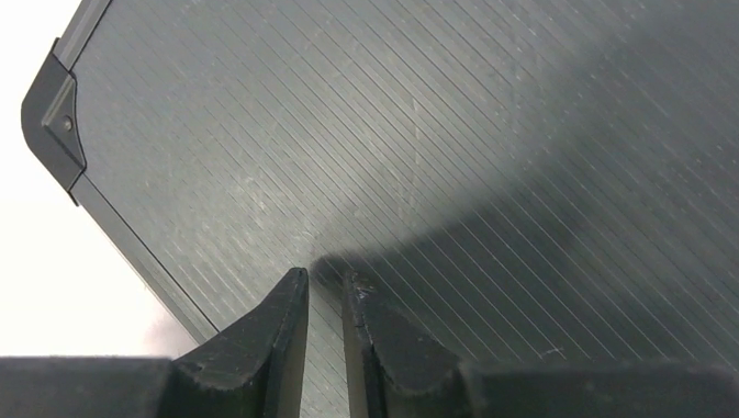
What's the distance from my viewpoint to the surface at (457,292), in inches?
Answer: It's 5.4 in away.
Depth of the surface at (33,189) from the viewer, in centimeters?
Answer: I'd estimate 24.4 cm.
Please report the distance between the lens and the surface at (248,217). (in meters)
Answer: The surface at (248,217) sits about 0.150 m away.
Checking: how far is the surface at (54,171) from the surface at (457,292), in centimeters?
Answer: It's about 15.1 cm.
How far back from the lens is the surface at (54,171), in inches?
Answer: About 6.7 in from the camera.
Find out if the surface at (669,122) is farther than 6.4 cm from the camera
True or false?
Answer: True.
